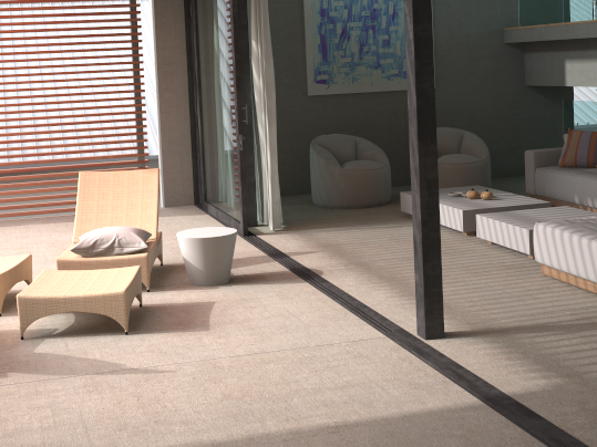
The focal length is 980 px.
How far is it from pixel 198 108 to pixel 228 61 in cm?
166

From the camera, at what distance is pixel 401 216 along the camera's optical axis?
10327mm

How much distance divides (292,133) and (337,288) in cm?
515

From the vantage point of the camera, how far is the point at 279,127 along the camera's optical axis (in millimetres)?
12081

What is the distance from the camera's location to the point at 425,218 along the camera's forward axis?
5780 millimetres

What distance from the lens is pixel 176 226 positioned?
10420mm

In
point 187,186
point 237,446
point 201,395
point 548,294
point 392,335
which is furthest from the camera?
point 187,186

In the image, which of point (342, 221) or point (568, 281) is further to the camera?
point (342, 221)

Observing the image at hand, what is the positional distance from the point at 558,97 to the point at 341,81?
10.1ft

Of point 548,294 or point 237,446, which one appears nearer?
point 237,446

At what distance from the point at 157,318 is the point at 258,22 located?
3.90 meters

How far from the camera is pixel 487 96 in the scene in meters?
12.8

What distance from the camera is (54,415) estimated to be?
4935 mm

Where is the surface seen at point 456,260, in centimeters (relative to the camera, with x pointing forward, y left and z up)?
(805, -128, -29)

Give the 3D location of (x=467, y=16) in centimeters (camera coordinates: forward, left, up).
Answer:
(1260, -221, 269)

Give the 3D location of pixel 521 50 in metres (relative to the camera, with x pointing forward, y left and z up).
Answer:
(12.89, -2.94, 2.29)

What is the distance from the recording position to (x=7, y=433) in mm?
4724

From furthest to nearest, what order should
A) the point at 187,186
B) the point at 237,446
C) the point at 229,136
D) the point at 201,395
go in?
the point at 187,186 → the point at 229,136 → the point at 201,395 → the point at 237,446

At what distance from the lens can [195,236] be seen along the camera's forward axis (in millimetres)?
7509

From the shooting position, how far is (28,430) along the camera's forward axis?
474cm

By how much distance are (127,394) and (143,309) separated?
1791 mm

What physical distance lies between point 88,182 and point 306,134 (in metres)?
4.37

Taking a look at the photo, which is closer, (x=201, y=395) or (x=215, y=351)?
(x=201, y=395)
